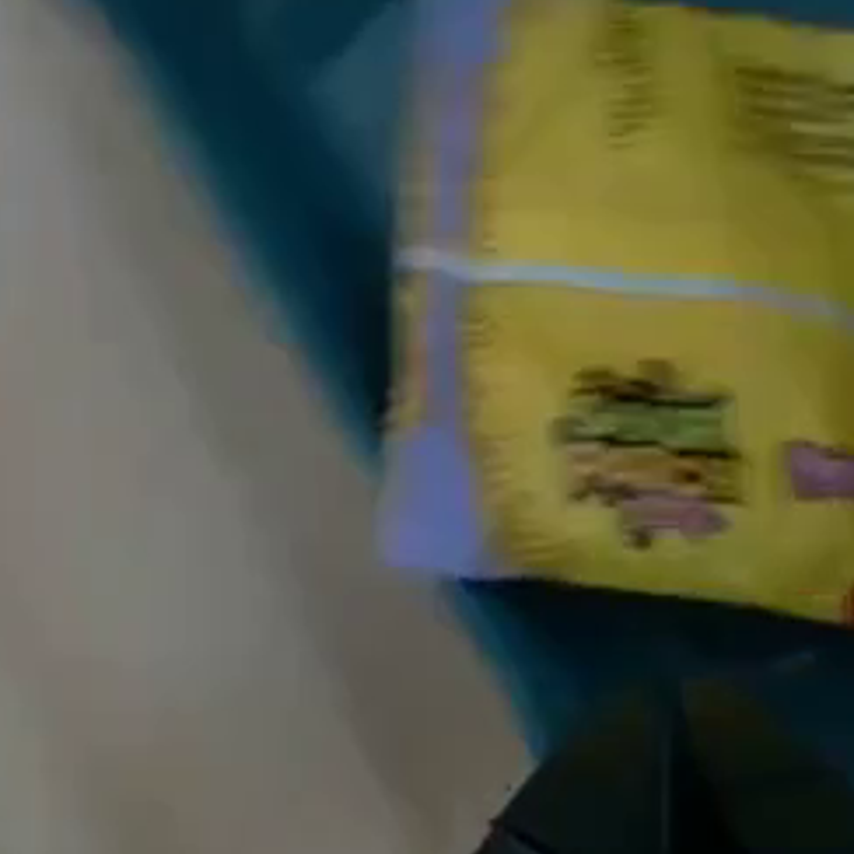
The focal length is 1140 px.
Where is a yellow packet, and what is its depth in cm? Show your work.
Pixel: (715, 197)
Endpoints: (688, 596), (744, 18)
Apparent size = √((744 - 688)² + (596 - 18)²) = 581 px
Real size ≈ 7.6 cm
Depth = focal length × real size / apparent size = 1140 × 7.6 / 581 = 14.9 cm
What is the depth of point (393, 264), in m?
0.15
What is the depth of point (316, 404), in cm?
15.7
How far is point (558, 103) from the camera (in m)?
0.14
